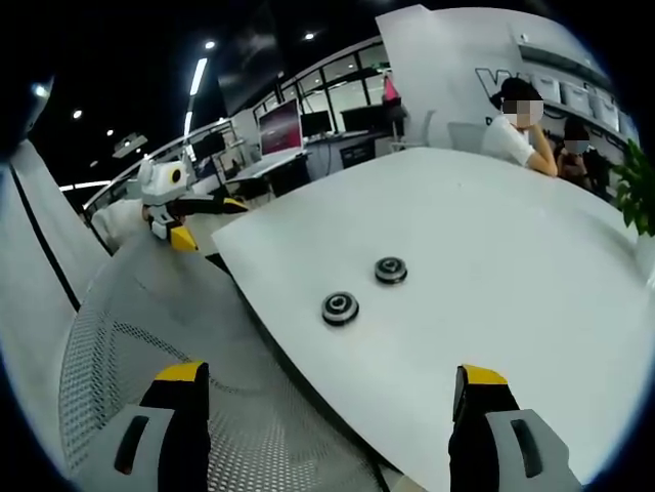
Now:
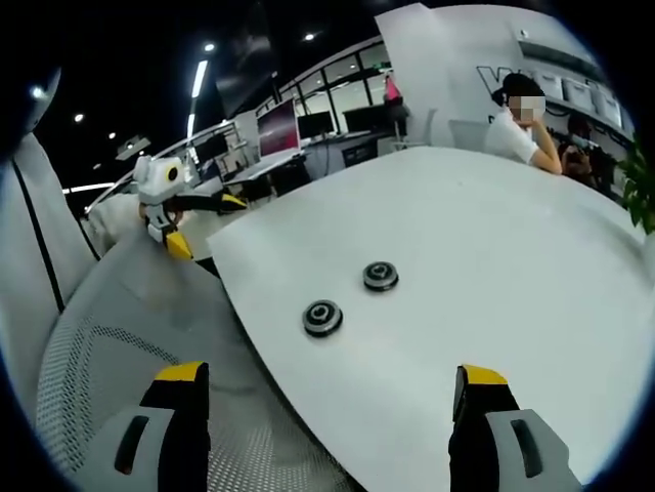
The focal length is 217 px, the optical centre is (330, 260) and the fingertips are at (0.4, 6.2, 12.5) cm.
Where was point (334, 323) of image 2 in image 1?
[351, 313]
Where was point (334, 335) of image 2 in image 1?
[351, 325]
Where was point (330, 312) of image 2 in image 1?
[347, 302]
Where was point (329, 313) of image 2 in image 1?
[346, 303]
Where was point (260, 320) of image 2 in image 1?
[277, 312]
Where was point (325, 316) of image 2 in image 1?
[343, 306]
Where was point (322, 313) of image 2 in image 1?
[341, 303]
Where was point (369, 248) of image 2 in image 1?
[377, 245]
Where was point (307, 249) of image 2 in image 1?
[317, 245]
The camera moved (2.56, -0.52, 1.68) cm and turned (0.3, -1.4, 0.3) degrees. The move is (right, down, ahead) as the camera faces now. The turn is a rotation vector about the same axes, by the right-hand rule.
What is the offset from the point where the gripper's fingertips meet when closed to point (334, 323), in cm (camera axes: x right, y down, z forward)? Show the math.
In image 1: (351, 313)
Lens distortion: small
With the camera's turn undone = (351, 313) rotated by (-0.3, 1.4, -0.3) degrees = (357, 314)
Shift in x = 357 − 334 = 23 px
Pixels from centre = 357 − 330 = 27 px
Depth = (focal length × move right − pixels from centre × move ahead) / shift = (217 × 2.56 − 27 × 1.68) / 23 = (555.52 − 45.36) / 23 = 510.16 / 23 = 22.2 cm
Right of the camera ≈ 0.5 cm
Down from the camera ≈ 6.6 cm
From the fingertips = (right, down, depth) − fingertips = (0.5, 6.6, 22.2) − (0.4, 6.2, 12.5) = (0.1, 0.4, 9.7) cm
Between the fingers? no
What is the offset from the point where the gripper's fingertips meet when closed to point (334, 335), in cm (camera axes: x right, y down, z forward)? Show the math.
In image 1: (351, 325)
Lens distortion: small
With the camera's turn undone = (351, 325) rotated by (-0.3, 1.4, -0.3) degrees = (357, 326)
Shift in x = 357 − 334 = 23 px
Pixels from centre = 357 − 330 = 27 px
Depth = (focal length × move right − pixels from centre × move ahead) / shift = (217 × 2.56 − 27 × 1.68) / 23 = (555.52 − 45.36) / 23 = 510.16 / 23 = 22.2 cm
Right of the camera ≈ 0.4 cm
Down from the camera ≈ 8.0 cm
From the fingertips = (right, down, depth) − fingertips = (0.4, 8.0, 22.2) − (0.4, 6.2, 12.5) = (0.0, 1.8, 9.7) cm
Between the fingers? no
